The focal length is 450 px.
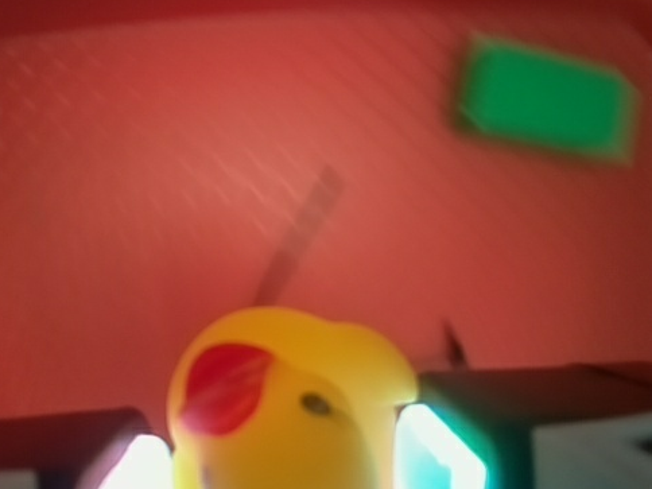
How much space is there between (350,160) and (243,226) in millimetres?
43

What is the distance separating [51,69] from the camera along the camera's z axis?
13.5cm

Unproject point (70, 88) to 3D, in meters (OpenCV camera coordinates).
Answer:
(-0.082, -0.051, 0.137)

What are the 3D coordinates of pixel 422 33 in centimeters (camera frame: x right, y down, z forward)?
(3.3, -7.2, 15.7)

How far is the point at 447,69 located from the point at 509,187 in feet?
0.157

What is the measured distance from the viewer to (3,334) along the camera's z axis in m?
0.138

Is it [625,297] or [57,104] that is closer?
[57,104]

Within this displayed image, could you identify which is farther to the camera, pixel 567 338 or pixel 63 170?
pixel 567 338

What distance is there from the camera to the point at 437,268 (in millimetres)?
166

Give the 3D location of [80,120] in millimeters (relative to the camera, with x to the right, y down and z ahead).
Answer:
(-79, -41, 138)

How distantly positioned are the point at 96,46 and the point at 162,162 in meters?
0.042

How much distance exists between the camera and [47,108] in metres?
0.136

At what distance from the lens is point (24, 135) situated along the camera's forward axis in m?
0.135

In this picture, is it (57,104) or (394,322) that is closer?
(57,104)

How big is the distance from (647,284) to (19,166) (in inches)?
9.50

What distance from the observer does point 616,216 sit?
179 millimetres

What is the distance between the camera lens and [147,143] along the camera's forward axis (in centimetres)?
14.3

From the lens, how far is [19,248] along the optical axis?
0.137 m

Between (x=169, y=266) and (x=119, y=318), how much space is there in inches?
1.00

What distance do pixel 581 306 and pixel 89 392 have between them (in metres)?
0.190

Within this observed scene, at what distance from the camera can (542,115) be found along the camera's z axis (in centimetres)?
15.3
